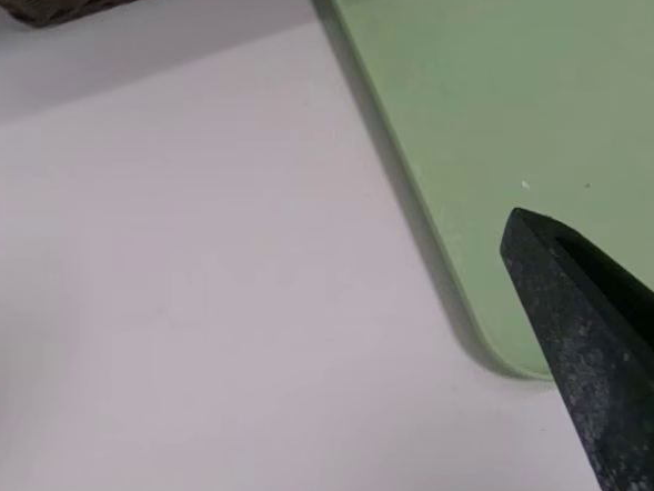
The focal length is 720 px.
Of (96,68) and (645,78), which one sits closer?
(96,68)

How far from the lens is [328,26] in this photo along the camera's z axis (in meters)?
0.41

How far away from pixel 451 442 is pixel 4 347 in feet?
0.73

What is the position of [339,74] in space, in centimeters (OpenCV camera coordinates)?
(0.5, -9.4, 40.4)

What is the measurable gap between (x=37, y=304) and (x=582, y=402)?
300 mm

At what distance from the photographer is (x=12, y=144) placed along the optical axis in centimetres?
36.7

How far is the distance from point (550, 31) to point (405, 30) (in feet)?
0.26

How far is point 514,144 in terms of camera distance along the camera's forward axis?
403 millimetres

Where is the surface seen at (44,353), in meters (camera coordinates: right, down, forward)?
(-0.141, 0.055, 0.341)

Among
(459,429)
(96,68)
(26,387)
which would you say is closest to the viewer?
(26,387)

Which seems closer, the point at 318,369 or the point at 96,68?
the point at 318,369

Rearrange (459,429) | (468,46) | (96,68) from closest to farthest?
(459,429), (96,68), (468,46)

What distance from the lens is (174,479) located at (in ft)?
1.10

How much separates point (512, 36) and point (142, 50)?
204 millimetres

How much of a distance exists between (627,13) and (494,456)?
0.25 meters

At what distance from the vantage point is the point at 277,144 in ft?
1.27

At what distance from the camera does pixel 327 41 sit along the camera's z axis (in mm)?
408

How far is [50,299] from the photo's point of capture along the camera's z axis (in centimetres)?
34.8

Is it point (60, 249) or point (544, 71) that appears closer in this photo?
point (60, 249)

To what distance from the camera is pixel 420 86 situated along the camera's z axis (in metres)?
0.41

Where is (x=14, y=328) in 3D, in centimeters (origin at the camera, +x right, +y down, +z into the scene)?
(-15.8, 4.2, 34.2)

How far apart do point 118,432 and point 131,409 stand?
1.3 cm

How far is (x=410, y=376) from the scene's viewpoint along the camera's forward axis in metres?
0.36
